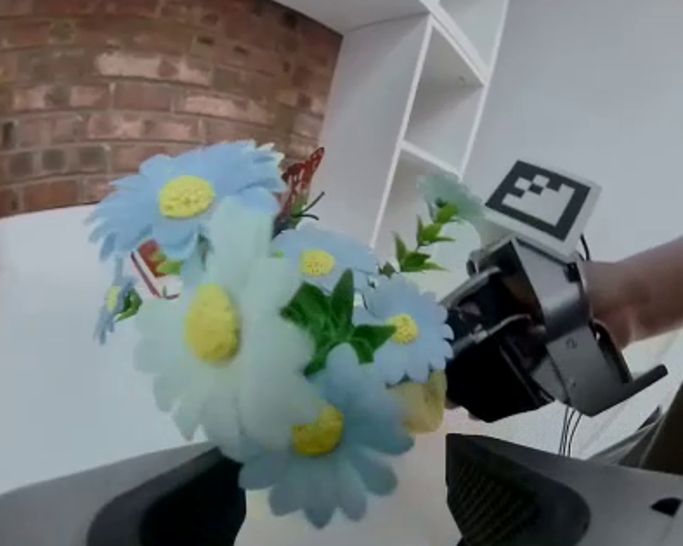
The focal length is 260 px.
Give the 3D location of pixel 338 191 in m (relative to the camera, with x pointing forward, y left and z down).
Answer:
(0.567, 0.006, -0.178)

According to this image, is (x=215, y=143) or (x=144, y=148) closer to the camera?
(x=144, y=148)

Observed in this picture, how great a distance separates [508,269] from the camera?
0.439 feet

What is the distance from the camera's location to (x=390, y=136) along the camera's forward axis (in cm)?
45.9

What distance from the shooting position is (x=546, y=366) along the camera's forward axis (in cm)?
11.4

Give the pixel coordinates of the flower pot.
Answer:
(422, 403)

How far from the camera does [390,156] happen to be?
463 millimetres

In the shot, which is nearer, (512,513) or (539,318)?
(512,513)

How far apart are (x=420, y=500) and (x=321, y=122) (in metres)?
0.784

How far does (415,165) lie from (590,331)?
0.697 m

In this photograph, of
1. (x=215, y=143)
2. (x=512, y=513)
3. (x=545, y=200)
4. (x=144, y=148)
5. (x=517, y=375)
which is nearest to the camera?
(x=512, y=513)

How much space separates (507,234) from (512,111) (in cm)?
97.6

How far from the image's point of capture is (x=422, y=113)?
680 mm

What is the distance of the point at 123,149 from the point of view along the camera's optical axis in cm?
40.7

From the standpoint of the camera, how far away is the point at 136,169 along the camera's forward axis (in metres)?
0.436

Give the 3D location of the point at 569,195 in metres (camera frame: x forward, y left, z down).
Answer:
(0.123, -0.131, -0.050)

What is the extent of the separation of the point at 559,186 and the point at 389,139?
38.6 centimetres

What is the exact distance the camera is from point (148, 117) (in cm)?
41.3
